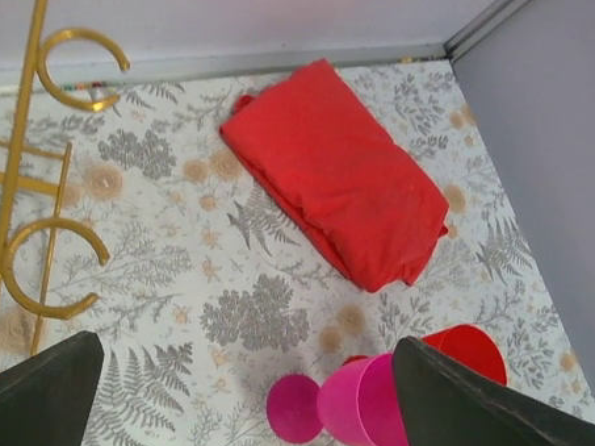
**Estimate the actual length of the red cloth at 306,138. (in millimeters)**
Roughly 305 mm

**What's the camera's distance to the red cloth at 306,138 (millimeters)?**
Roughly 628 mm

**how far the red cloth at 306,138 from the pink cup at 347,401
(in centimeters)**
Roughly 34.7 cm

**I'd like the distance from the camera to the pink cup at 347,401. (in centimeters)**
Roughly 41.2 cm

